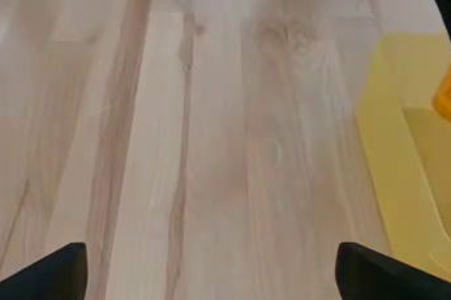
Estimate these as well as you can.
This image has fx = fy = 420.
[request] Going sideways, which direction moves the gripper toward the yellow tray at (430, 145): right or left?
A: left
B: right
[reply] B
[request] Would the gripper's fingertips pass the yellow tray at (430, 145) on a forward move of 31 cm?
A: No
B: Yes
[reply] B
